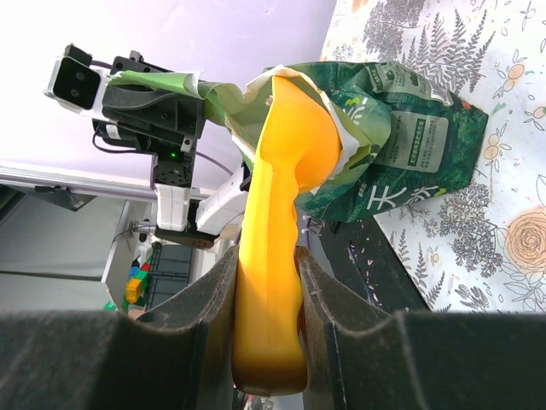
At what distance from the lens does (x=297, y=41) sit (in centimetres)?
74.3

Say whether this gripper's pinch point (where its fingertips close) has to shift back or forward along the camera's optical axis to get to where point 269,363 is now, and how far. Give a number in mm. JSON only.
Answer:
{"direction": "back", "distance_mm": 50}

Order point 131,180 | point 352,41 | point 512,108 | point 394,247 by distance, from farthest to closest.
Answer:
point 131,180, point 352,41, point 394,247, point 512,108

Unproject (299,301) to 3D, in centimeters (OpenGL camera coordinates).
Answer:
(0.9, -3.1, -11.2)

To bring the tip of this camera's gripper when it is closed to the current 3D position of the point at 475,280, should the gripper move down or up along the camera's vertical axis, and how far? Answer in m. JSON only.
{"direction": "down", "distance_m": 0.037}

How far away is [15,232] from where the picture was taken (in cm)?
322.7

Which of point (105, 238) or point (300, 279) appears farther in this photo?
point (105, 238)

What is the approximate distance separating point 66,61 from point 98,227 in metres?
3.552

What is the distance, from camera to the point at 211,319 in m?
0.072

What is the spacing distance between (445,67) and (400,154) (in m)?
0.139

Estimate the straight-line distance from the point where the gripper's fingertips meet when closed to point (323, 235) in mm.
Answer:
428

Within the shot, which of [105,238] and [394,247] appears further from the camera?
[105,238]

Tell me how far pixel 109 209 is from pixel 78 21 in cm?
329.8

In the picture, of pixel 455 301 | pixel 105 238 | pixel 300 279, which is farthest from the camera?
pixel 105 238

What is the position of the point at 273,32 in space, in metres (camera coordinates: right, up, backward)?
(0.000, 0.383, -0.727)

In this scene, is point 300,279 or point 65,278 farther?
point 65,278

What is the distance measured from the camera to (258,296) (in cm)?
11.0

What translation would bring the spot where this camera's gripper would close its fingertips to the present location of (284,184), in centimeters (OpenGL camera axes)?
(0.7, 3.0, -0.8)

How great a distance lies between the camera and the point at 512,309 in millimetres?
228

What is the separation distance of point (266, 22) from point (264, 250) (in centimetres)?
72.2

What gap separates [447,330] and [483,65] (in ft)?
1.067

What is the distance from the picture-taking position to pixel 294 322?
10.6cm

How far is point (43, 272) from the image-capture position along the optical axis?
3.064m

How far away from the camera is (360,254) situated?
446mm

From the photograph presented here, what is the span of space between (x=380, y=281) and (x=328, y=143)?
24.8 centimetres

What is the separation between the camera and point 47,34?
679mm

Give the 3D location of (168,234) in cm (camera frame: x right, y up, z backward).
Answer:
(-21.2, -5.2, -67.8)
